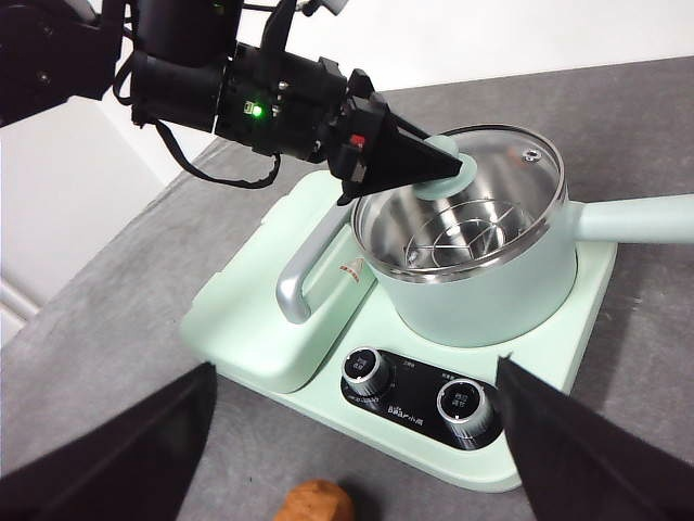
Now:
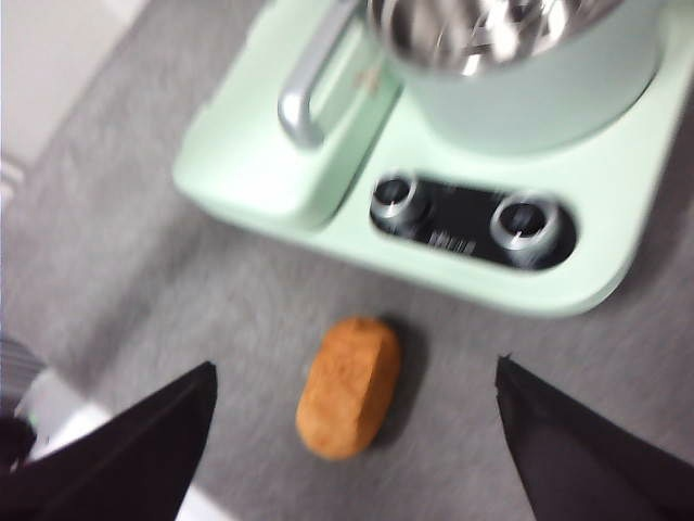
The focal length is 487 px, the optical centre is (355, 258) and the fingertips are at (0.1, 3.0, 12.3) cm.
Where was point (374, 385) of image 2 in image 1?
out of view
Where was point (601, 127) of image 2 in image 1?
[526, 332]
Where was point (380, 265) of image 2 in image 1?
[346, 428]
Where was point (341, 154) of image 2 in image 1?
[322, 328]
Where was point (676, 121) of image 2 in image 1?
[586, 330]
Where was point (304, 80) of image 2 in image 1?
[300, 266]
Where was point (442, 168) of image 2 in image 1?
[403, 349]
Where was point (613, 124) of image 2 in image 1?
[535, 330]
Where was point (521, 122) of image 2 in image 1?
[464, 319]
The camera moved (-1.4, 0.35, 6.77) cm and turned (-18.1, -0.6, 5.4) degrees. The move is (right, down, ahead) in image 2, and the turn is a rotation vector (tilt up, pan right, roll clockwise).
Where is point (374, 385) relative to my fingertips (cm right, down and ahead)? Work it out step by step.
Same point in image 1: out of view, so can't triangulate
Depth ≈ 30.6 cm
Right of the camera = (x − centre x) × depth / focal length = (374 − 355) × 30.6 / 487 = 1.2 cm
Down from the camera = (y − centre y) × depth / focal length = (385 − 258) × 30.6 / 487 = 8.0 cm
Offset = (right, down, depth) − fingertips = (1.2, 8.0, 30.6) − (0.1, 3.0, 12.3) = (1.1, 5.0, 18.3) cm
Between the fingers? no
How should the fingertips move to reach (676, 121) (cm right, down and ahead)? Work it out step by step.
Same point in image 1: (586, 330)
Lens distortion: small
Corrected for the turn = (586, 330) rotated by (18.1, 0.6, -5.4) degrees = (593, 152)
Parallax in x = 593 − 676 = -83 px
Pixels from centre = 593 − 355 = 238 px
Depth = (focal length × move right − pixels from centre × move ahead) / parallax = (487 × (-1.4) − 238 × 6.77) / (-83) = (-681.8 − 1611.26) / (-83) = -2293.06 / (-83) = 27.6 cm
Right of the camera ≈ 18.0 cm
Down from the camera ≈ -7.8 cm
Offset = (right, down, depth) − fingertips = (18.0, -7.8, 27.6) − (0.1, 3.0, 12.3) = (17.9, -10.8, 15.3) cm
Between the fingers? no
